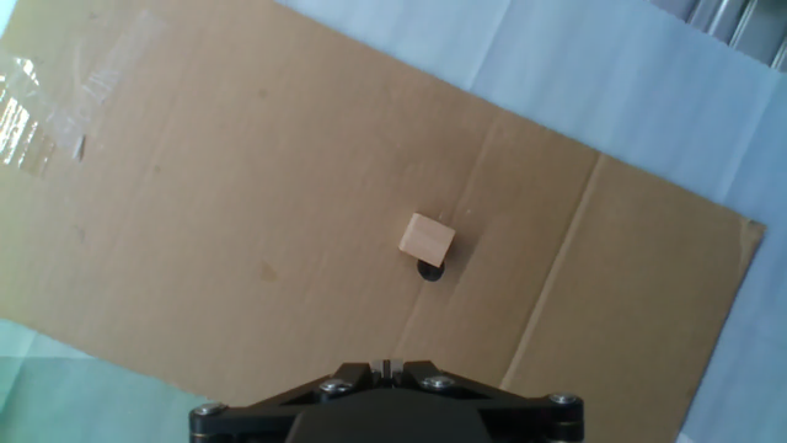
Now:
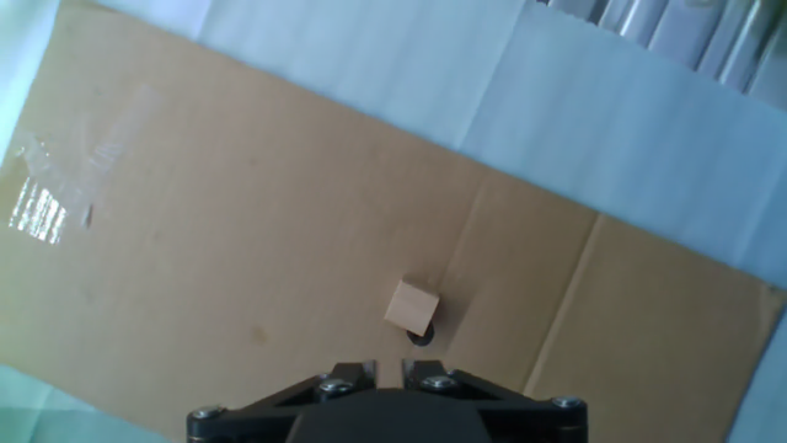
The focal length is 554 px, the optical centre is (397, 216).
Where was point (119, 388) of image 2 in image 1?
[115, 330]
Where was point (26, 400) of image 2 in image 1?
[6, 347]
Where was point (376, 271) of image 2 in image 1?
[388, 208]
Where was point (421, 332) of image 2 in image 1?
[437, 263]
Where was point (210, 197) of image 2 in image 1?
[217, 130]
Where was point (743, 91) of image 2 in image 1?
[729, 46]
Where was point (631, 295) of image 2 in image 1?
[628, 231]
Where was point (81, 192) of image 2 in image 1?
[73, 122]
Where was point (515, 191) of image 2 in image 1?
[523, 131]
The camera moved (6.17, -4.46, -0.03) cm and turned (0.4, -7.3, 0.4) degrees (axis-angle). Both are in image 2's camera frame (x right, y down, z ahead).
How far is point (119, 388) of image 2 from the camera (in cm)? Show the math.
In image 1: (115, 330)
Lens distortion: small
Without the rotation = (115, 330) rotated by (-0.4, 7.3, -0.4) degrees = (199, 329)
Shift in x = 199 - 119 = 80 px
Pixels from centre = 199 - 397 = -198 px
Depth = (focal length * move right - pixels from centre * move ahead) / shift = (554 * 6.17 - (-198) * (-0.03)) / 80 = (3418.18 - 5.94) / 80 = 3412.24 / 80 = 42.7 cm
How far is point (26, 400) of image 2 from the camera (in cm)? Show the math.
In image 1: (6, 347)
Lens distortion: small
Without the rotation = (6, 347) rotated by (-0.4, 7.3, -0.4) degrees = (104, 343)
Shift in x = 104 - 26 = 78 px
Pixels from centre = 104 - 397 = -293 px
Depth = (focal length * move right - pixels from centre * move ahead) / shift = (554 * 6.17 - (-293) * (-0.03)) / 78 = (3418.18 - 8.79) / 78 = 3409.39 / 78 = 43.7 cm
